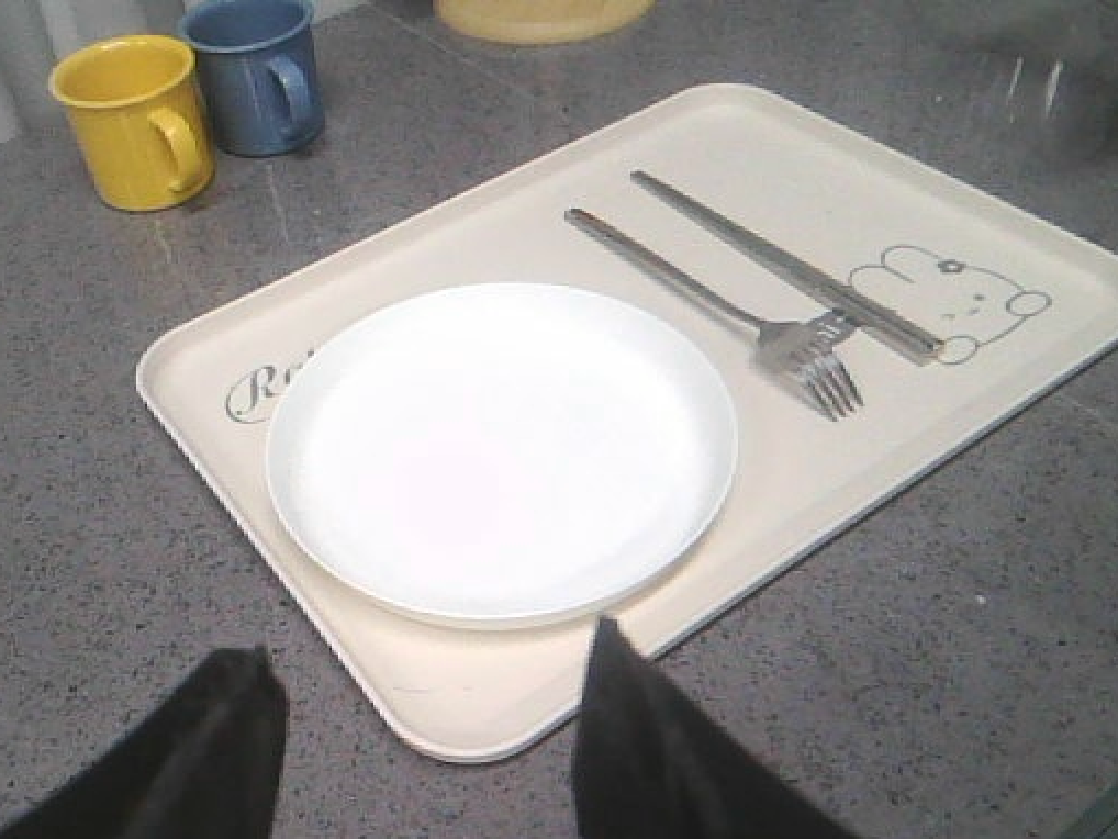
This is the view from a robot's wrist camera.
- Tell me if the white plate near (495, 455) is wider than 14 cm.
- Yep
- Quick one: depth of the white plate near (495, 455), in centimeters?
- Depth: 43.2 cm.
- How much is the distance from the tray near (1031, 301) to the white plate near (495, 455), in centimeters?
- I'd say 24.5 cm.
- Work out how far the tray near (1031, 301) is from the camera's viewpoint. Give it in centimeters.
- 46.9 cm.
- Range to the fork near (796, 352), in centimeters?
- 45.8 cm.
